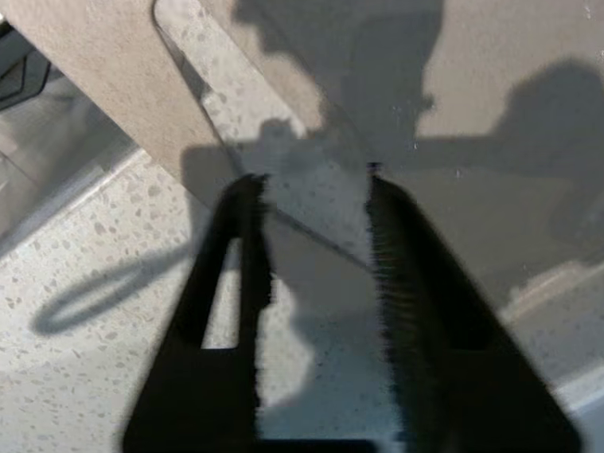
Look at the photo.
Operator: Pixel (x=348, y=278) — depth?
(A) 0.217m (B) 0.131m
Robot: (A) 0.217m
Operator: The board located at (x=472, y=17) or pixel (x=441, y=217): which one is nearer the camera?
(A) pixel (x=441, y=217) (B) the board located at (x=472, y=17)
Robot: (B) the board located at (x=472, y=17)
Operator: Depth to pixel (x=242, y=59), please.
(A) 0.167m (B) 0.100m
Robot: (A) 0.167m
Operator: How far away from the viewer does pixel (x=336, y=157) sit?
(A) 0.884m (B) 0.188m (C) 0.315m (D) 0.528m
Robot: (B) 0.188m
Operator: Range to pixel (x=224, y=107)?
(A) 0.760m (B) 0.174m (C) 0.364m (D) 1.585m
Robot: (B) 0.174m
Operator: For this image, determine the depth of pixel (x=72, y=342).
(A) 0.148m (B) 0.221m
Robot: (B) 0.221m
